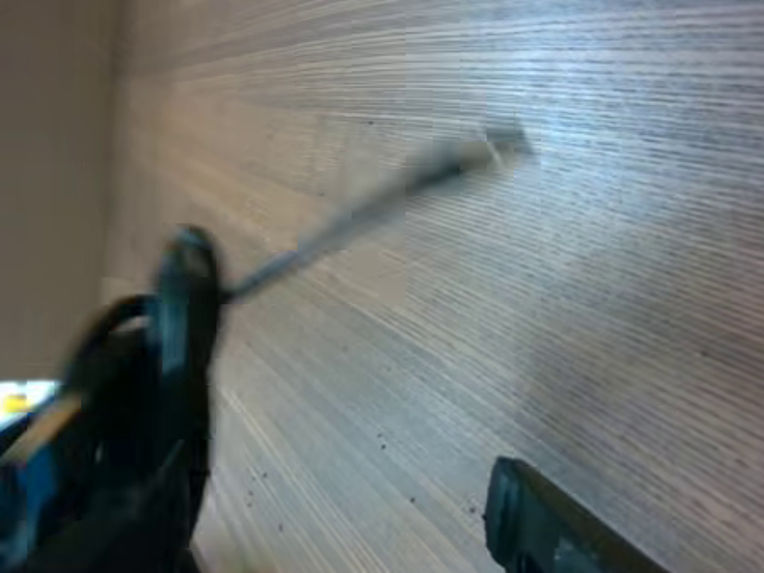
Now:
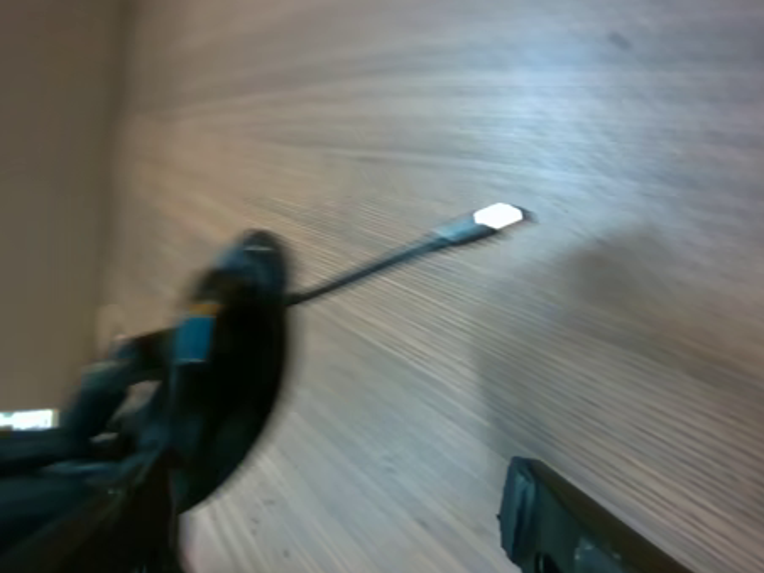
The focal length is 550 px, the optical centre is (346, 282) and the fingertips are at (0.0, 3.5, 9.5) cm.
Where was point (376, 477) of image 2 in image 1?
[368, 452]
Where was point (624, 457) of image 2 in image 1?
[625, 439]
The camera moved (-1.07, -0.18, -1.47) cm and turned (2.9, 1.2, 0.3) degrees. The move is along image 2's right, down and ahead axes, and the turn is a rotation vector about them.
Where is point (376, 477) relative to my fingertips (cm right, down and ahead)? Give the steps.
Match in image 1: (368, 452)
Lens distortion: small
Corrected for the turn = (368, 452) rotated by (-2.9, -1.2, -0.3) degrees = (358, 483)
Shift in x = 358 - 376 = -18 px
Pixels from centre = 358 - 346 = 12 px
Depth = (focal length × move right - pixels from centre × move ahead) / shift = (550 × (-1.07) - 12 × (-1.47)) / (-18) = (-588.5 - (-17.64)) / (-18) = -570.86 / (-18) = 31.7 cm
Right of the camera = (x - centre x) × depth / focal length = (376 - 346) × 31.7 / 550 = 1.7 cm
Down from the camera = (y - centre y) × depth / focal length = (477 - 282) × 31.7 / 550 = 11.2 cm
From the fingertips = (right, down, depth) - fingertips = (1.7, 11.2, 31.7) - (0.0, 3.5, 9.5) = (1.7, 7.7, 22.2) cm
Between the fingers? no
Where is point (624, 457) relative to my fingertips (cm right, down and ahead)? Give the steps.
Match in image 1: (625, 439)
Lens distortion: small
Corrected for the turn = (625, 439) rotated by (-2.9, -1.2, -0.3) degrees = (616, 466)
Shift in y = 466 - 457 = 9 px, too small to triangulate
Depth by eye ≈ 20.4 cm
Right of the camera = (x - centre x) × depth / focal length = (624 - 346) × 20.4 / 550 = 10.3 cm
Down from the camera = (y - centre y) × depth / focal length = (457 - 282) × 20.4 / 550 = 6.5 cm
From the fingertips = (right, down, depth) - fingertips = (10.3, 6.5, 20.4) - (0.0, 3.5, 9.5) = (10.3, 3.0, 10.9) cm
Between the fingers? no
